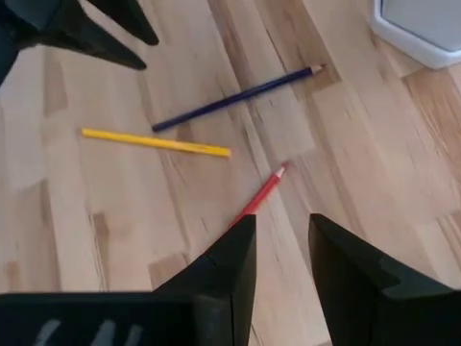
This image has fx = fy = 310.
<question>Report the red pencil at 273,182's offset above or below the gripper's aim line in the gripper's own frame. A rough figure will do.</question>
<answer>2 inches down</answer>
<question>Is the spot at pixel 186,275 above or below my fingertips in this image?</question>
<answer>below</answer>
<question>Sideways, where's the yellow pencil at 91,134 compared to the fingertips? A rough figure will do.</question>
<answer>7 inches to the left</answer>
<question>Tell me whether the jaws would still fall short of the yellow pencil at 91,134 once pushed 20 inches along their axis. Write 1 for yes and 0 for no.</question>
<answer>0</answer>
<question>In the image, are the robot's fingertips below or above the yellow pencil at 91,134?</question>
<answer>below</answer>
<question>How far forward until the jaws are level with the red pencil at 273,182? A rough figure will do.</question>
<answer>roughly 6 inches</answer>
